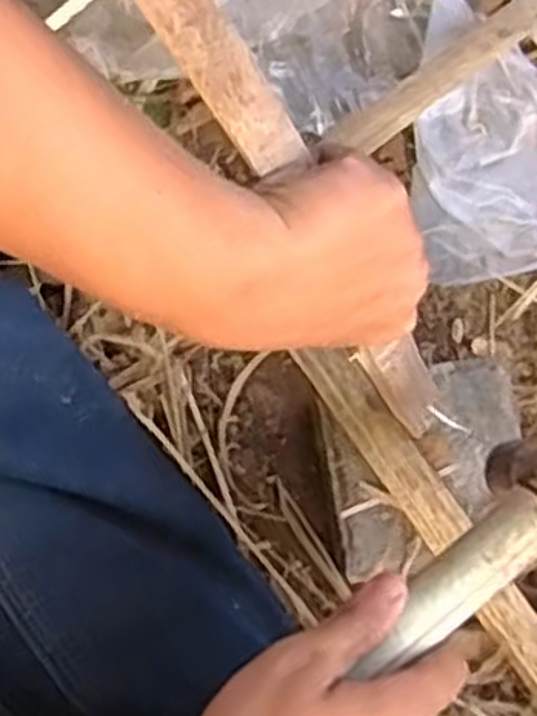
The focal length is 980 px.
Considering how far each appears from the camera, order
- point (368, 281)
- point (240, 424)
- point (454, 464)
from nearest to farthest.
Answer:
point (368, 281) < point (454, 464) < point (240, 424)

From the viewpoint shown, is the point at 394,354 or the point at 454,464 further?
the point at 454,464

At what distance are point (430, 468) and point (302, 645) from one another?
14.7 cm

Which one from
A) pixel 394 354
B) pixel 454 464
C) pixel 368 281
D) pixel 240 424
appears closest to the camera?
pixel 368 281

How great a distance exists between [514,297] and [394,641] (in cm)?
25.2

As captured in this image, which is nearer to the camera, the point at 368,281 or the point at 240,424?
the point at 368,281

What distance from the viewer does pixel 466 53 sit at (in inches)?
21.01

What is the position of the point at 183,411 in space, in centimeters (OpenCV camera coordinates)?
(-4.5, 2.8, 52.2)

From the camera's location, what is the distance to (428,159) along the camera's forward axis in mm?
554

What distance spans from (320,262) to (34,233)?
0.340 feet

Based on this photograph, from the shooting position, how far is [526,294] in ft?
1.837

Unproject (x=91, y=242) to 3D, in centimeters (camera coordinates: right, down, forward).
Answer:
(-5.3, -3.5, 29.1)

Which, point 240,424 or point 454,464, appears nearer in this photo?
point 454,464

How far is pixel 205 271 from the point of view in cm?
31.4

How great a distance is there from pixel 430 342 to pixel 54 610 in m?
0.259

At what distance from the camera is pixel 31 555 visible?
44.4 centimetres

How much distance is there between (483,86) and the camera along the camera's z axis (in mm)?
570

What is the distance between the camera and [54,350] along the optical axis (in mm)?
512

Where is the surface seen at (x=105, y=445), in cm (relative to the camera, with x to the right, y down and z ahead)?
(-8.2, 4.4, 49.8)

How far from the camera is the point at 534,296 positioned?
0.563 m

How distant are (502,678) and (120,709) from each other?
224 millimetres

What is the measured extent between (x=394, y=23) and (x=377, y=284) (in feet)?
0.925

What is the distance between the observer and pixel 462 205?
55.7 centimetres
